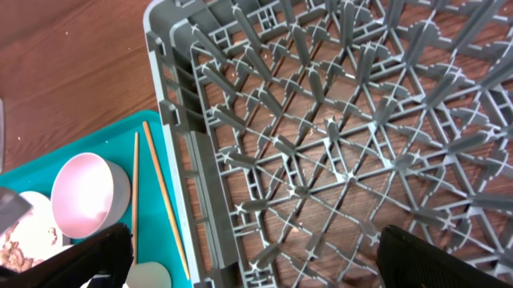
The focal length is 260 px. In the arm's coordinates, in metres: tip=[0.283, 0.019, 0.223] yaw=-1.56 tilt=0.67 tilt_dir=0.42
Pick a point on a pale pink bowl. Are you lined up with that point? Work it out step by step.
Pale pink bowl: pixel (91, 184)
Going straight down, the gripper lands at: (312, 204)
Gap right in the picture ≈ -0.339 m
Gap up in the picture ≈ 0.022 m
Picture right, in the arm's axes = (cos(yaw), sin(yaw)) = (cos(-1.56), sin(-1.56)) = (0.011, -1.000)
Picture up, in the arm's axes = (-sin(yaw), cos(yaw)) = (1.000, 0.011)
Move = gap right · picture right + gap up · picture up = -0.339 · (0.011, -1.000) + 0.022 · (1.000, 0.011) = (0.018, 0.339) m
Target = tip + move = (0.283, 0.019) + (0.018, 0.339) = (0.301, 0.358) m
Distance to move = √(0.018² + 0.339²) = 0.339 m
Lined up (within 0.02 m)? 0.339 ≥ 0.02, so no
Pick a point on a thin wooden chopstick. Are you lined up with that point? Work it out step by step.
Thin wooden chopstick: pixel (145, 123)
Going straight down, the gripper lands at: (312, 204)
Gap right in the picture ≈ -0.253 m
Gap up in the picture ≈ 0.117 m
Picture right, in the arm's axes = (cos(yaw), sin(yaw)) = (cos(-1.56), sin(-1.56)) = (0.011, -1.000)
Picture up, in the arm's axes = (-sin(yaw), cos(yaw)) = (1.000, 0.011)
Move = gap right · picture right + gap up · picture up = -0.253 · (0.011, -1.000) + 0.117 · (1.000, 0.011) = (0.114, 0.254) m
Target = tip + move = (0.283, 0.019) + (0.114, 0.254) = (0.397, 0.273) m
Distance to move = √(0.114² + 0.254²) = 0.278 m
Lined up (within 0.02 m)? 0.278 ≥ 0.02, so no
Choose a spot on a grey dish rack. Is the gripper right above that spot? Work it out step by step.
Grey dish rack: pixel (380, 103)
Going straight down, the gripper lands at: (312, 204)
Gap right in the picture ≈ 0.070 m
Gap up in the picture ≈ 0.094 m
Picture right, in the arm's axes = (cos(yaw), sin(yaw)) = (cos(-1.56), sin(-1.56)) = (0.011, -1.000)
Picture up, in the arm's axes = (-sin(yaw), cos(yaw)) = (1.000, 0.011)
Move = gap right · picture right + gap up · picture up = 0.070 · (0.011, -1.000) + 0.094 · (1.000, 0.011) = (0.095, -0.069) m
Target = tip + move = (0.283, 0.019) + (0.095, -0.069) = (0.378, -0.050) m
Distance to move = √(0.095² + (-0.069)²) = 0.117 m
Lined up (within 0.02 m)? 0.117 ≥ 0.02, so no
